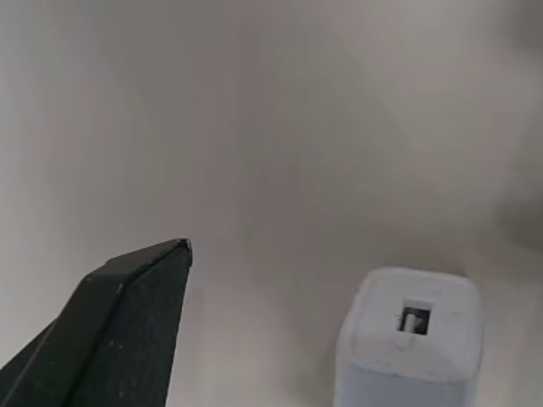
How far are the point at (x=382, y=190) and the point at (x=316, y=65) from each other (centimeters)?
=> I get 2.6 cm.
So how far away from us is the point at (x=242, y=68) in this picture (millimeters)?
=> Estimated at 108 mm.
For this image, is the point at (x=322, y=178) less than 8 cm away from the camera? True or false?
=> false
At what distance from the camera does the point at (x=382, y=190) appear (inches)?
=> Its depth is about 4.2 in.
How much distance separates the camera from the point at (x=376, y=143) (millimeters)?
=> Around 105 mm.
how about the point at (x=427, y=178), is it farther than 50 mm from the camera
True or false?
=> true
